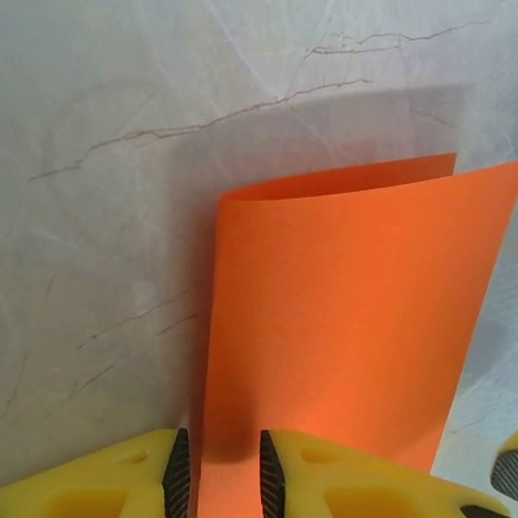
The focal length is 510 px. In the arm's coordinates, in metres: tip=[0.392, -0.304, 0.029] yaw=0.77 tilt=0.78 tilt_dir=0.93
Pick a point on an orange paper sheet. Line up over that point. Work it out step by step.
Orange paper sheet: pixel (352, 272)
Where the gripper would land: (210, 445)
Gap right in the image ≈ 0.034 m
Gap up in the image ≈ 0.027 m
Image right, in the arm's axes = (cos(yaw), sin(yaw)) = (cos(0.77), sin(0.77)) = (0.718, 0.696)
Image up, in the arm's axes = (-sin(yaw), cos(yaw)) = (-0.696, 0.718)
Move = gap right × image right + gap up × image up = 0.034 × (0.718, 0.696) + 0.027 × (-0.696, 0.718) = (0.006, 0.043) m
Target = tip + move = (0.392, -0.304) + (0.006, 0.043) = (0.398, -0.261) m
Length of the move = √(0.006² + 0.043²) = 0.043 m
Lined up before moving (within 0.02 m)? 0.043 ≥ 0.02, so no
